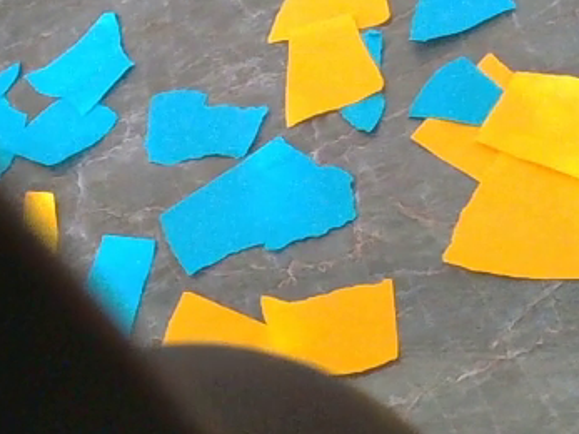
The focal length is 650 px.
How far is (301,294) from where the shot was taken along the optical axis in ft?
0.941

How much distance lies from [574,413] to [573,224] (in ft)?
0.233

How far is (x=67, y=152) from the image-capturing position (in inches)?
14.54

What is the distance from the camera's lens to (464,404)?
248 millimetres

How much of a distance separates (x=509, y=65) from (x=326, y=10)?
10.3 cm

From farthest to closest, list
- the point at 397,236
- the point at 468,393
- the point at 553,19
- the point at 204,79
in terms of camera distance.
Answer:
the point at 204,79, the point at 553,19, the point at 397,236, the point at 468,393

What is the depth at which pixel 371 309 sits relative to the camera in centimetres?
27.5

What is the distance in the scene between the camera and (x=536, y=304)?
256 mm

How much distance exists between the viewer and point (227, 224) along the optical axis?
0.314 m

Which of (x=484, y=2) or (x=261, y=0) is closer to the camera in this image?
(x=484, y=2)

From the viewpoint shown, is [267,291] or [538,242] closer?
[538,242]

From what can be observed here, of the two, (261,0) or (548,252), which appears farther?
(261,0)

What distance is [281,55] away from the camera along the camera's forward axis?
35.3 cm

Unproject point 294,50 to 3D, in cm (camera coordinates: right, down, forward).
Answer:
(0.2, -8.9, 34.9)

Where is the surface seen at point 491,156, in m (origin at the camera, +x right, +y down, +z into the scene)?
(0.085, -0.026, 0.287)

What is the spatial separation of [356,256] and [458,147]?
0.215 ft

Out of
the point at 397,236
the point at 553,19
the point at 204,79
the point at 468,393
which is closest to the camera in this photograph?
the point at 468,393

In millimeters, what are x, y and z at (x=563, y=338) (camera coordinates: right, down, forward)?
(98, 43, 248)

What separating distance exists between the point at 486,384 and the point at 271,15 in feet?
0.747

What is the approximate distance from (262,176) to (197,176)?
3.7 centimetres

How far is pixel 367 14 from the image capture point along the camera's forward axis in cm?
34.4

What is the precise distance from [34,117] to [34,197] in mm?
64

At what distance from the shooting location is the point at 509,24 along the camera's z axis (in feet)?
1.036
